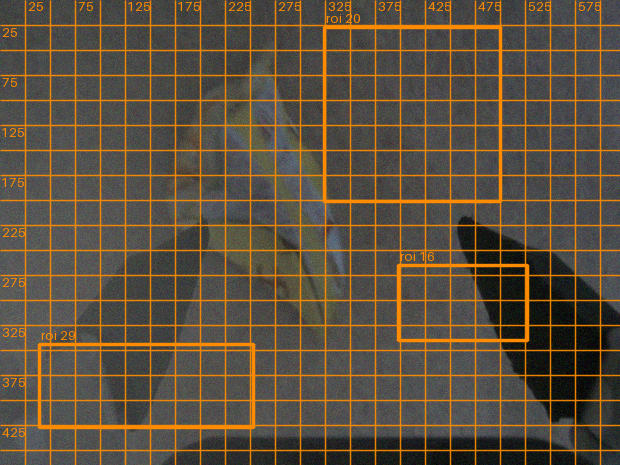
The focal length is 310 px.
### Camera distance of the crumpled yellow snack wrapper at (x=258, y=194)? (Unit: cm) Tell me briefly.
About 13.0 centimeters.

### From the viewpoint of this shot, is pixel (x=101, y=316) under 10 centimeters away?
yes

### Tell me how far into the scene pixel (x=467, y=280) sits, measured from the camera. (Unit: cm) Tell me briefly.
Maybe 22.5 centimeters.

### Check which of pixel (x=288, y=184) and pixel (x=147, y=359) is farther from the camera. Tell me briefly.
Probably pixel (x=288, y=184).

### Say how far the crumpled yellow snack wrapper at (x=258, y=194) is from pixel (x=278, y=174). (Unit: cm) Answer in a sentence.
It's about 1.1 centimeters.

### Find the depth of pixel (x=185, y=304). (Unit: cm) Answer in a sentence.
Pixel (x=185, y=304) sits about 10.3 centimeters away.

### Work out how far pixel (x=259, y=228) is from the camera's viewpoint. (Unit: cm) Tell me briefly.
Around 13.6 centimeters.

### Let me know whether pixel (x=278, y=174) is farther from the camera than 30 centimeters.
no

